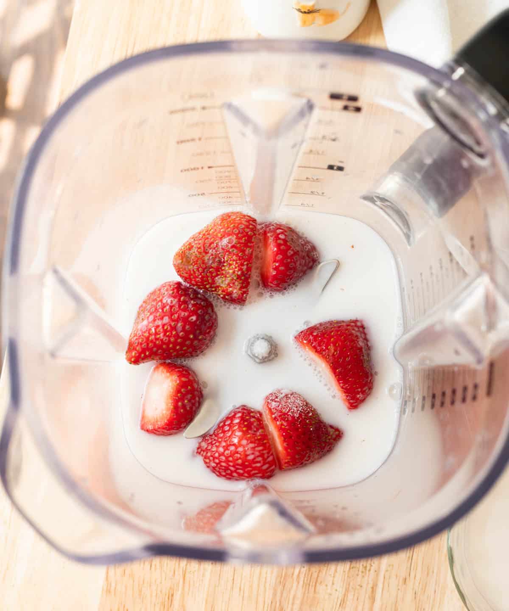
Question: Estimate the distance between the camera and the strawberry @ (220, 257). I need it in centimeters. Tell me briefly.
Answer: Looks like 33.8 cm.

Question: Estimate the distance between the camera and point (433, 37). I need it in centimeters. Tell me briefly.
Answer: Looks like 33.0 cm.

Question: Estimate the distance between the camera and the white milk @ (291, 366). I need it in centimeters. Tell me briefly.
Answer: Looks like 34.9 cm.

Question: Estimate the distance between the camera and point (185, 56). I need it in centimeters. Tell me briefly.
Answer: Looks like 28.9 cm.

